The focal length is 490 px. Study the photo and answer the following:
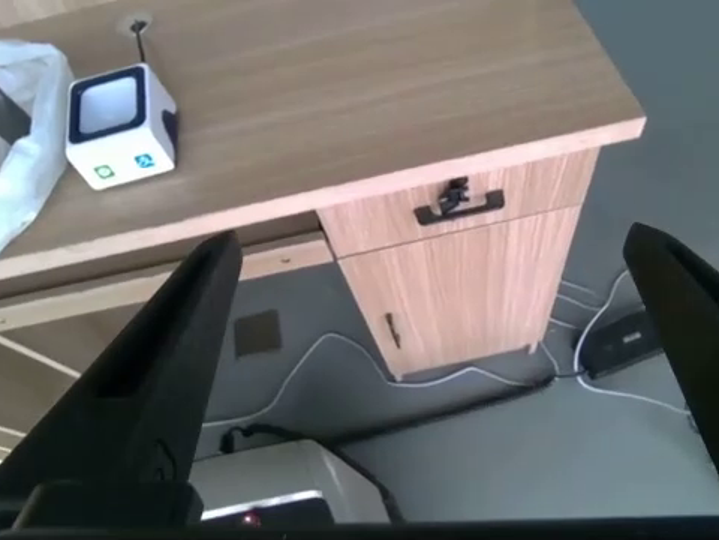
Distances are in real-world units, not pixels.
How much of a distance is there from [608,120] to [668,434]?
31.55 inches

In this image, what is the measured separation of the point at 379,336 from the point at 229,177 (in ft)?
1.335

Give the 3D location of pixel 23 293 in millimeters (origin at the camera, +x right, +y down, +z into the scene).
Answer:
(-422, 29, 639)

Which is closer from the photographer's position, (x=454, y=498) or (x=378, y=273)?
(x=378, y=273)

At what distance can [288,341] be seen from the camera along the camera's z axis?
1157 millimetres

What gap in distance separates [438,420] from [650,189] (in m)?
0.836

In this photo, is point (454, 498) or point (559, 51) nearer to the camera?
point (559, 51)

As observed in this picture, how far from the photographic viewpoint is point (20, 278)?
2.062ft

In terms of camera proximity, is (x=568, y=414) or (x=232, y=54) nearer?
(x=232, y=54)

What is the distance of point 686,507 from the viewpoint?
0.916m

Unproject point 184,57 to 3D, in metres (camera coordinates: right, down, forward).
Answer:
(-0.230, -0.282, 0.659)

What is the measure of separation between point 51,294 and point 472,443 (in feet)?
2.716

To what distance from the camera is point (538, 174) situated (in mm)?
554

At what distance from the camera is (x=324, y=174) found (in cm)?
51.8

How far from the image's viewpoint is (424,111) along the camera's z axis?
0.544 m

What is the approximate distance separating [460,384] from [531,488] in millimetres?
251

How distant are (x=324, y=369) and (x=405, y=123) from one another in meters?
0.696

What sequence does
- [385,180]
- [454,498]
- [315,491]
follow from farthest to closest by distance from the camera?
[454,498] → [315,491] → [385,180]

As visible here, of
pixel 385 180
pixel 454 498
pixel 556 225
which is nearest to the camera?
pixel 385 180

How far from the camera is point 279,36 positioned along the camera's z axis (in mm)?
650

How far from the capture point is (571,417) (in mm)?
1032

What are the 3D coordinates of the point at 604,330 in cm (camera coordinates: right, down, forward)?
(56.7, 14.0, 108.9)

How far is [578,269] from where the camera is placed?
117.4 cm
